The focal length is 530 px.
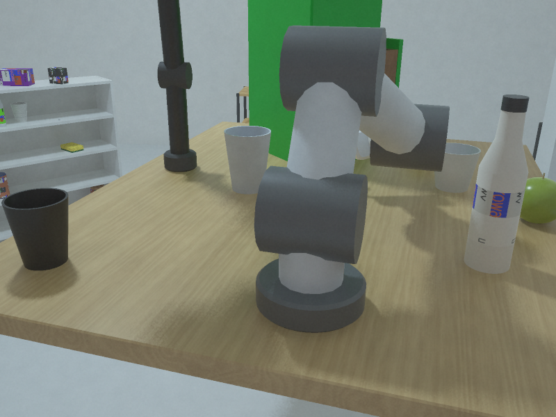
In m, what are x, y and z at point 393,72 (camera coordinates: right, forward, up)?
(0.262, 1.198, 0.309)

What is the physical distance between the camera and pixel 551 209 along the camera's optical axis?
0.827 m

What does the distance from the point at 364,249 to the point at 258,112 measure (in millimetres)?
576

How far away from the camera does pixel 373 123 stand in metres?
0.676

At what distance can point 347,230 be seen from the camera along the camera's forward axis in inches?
21.04

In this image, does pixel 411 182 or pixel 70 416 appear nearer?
pixel 411 182

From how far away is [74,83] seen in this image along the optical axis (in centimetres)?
246.4

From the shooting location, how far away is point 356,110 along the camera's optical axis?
0.585 metres

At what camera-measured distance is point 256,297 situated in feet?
2.049

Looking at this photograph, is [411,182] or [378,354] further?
[411,182]

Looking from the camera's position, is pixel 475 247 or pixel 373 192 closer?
pixel 475 247

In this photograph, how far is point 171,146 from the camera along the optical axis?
1.098m

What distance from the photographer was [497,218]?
2.225 ft

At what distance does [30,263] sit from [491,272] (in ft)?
2.010

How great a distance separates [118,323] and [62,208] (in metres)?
0.191

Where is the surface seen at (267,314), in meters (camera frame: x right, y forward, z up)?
(-0.011, 0.592, -0.119)

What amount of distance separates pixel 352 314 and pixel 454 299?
149 millimetres

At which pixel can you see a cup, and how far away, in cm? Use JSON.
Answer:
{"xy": [457, 167], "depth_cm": 97.4}

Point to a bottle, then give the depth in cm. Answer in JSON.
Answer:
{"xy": [499, 192], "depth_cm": 66.6}
